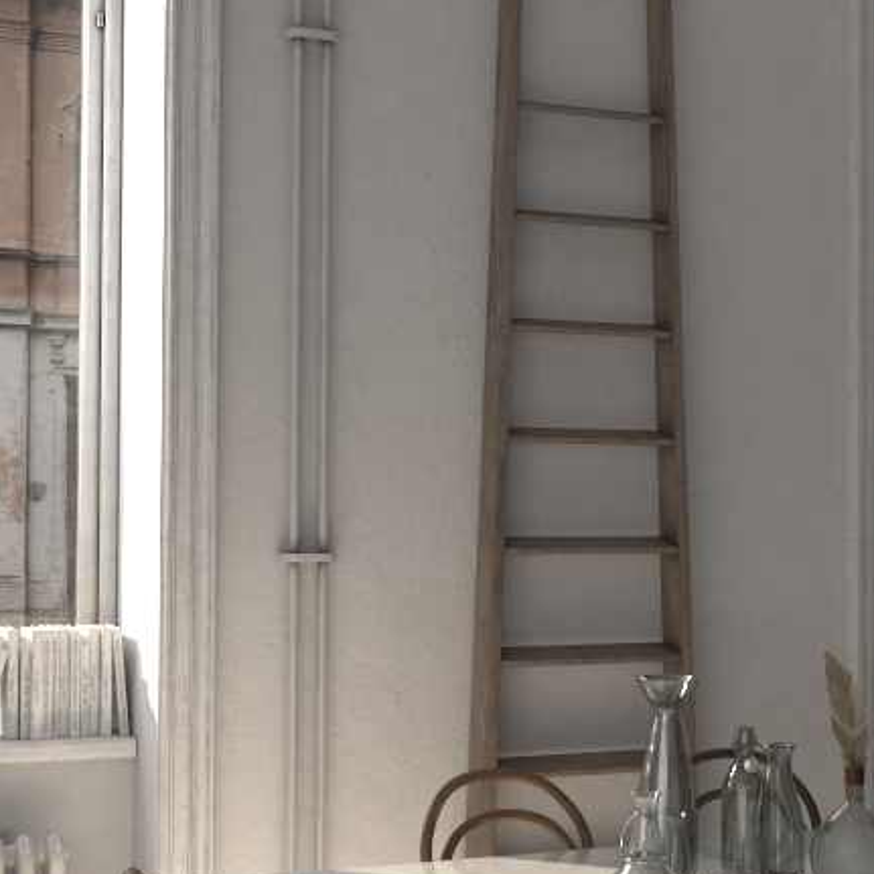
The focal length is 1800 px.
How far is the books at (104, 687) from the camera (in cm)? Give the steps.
Edges: (102, 625), (104, 735)
Real span ≈ 25.6 cm
Span in pixels = √((104 − 102)² + (735 − 625)²) = 110 px
Distance from the camera = focal length × real span ÷ span in pixels = 1800 × 25.6 ÷ 110 = 418.9 cm
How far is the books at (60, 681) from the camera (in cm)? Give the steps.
Edges: (60, 625), (59, 737)
Real span ≈ 25.7 cm
Span in pixels = √((60 − 59)² + (737 − 625)²) = 112 px
Distance from the camera = focal length × real span ÷ span in pixels = 1800 × 25.7 ÷ 112 = 413.0 cm
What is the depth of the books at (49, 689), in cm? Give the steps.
Edges: (48, 625), (48, 738)
Real span ≈ 25.9 cm
Span in pixels = 738 − 625 = 113 px
Distance from the camera = focal length × real span ÷ span in pixels = 1800 × 25.9 ÷ 113 = 412.6 cm
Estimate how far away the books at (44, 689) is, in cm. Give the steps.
Edges: (43, 625), (42, 738)
Real span ≈ 25.7 cm
Span in pixels = √((43 − 42)² + (738 − 625)²) = 113 px
Distance from the camera = focal length × real span ÷ span in pixels = 1800 × 25.7 ÷ 113 = 409.4 cm
